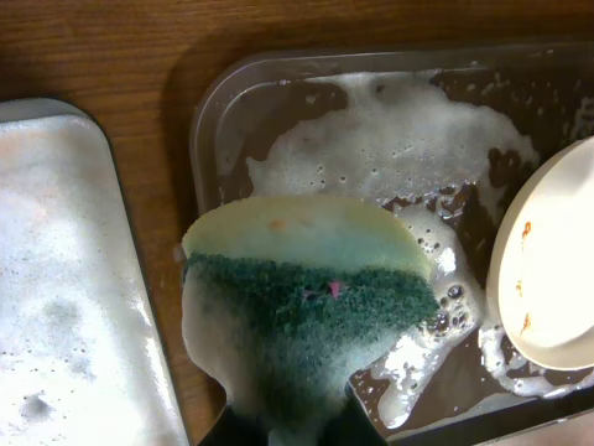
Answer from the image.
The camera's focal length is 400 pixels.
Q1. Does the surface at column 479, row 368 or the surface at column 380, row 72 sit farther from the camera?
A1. surface at column 479, row 368

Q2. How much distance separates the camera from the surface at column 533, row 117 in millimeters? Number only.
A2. 267

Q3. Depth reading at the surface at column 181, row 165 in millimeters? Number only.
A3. 221

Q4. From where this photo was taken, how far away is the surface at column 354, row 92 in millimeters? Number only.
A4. 232

